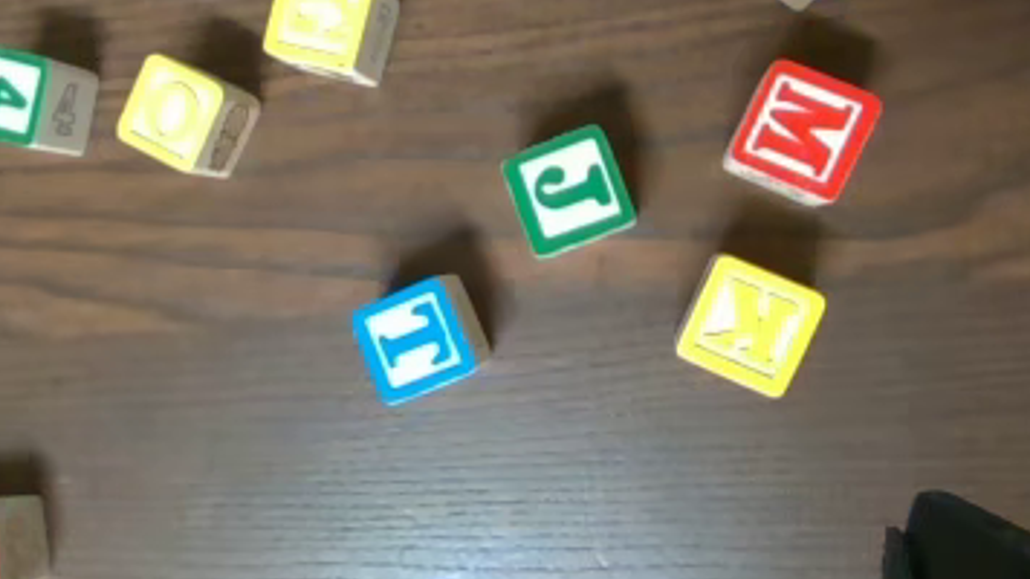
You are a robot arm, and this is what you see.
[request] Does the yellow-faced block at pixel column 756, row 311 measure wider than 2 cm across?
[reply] yep
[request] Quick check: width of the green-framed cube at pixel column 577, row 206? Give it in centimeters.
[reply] 3.0
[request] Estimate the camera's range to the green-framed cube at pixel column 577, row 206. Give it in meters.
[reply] 0.263
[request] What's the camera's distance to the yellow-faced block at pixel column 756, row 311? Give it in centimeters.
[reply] 25.0
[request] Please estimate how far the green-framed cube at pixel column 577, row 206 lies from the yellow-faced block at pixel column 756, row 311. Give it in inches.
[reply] 2.2
